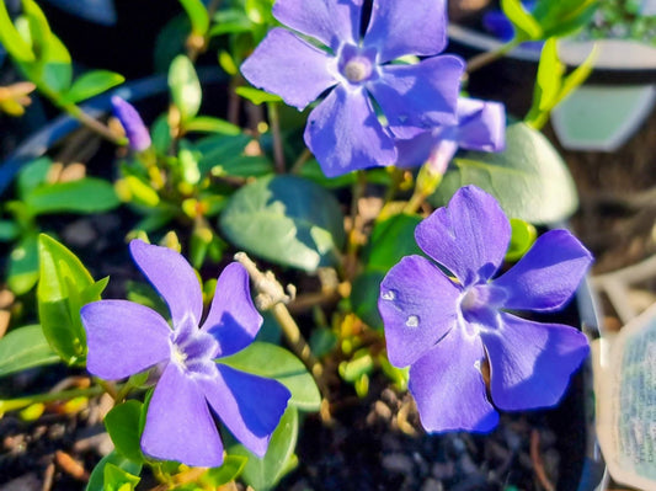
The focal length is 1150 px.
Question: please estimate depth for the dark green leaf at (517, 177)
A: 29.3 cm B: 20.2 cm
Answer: B

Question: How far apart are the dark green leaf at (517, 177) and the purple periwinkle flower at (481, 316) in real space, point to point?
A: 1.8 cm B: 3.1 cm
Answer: B

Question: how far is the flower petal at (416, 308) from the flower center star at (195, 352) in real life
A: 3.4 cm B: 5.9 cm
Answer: A

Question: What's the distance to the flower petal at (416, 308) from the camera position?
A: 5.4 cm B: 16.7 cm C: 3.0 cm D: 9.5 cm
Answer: B

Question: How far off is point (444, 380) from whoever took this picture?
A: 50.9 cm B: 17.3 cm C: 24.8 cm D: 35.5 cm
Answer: B

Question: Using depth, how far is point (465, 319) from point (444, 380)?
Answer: 1.3 cm.

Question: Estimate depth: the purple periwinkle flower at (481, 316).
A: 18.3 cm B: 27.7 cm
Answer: A

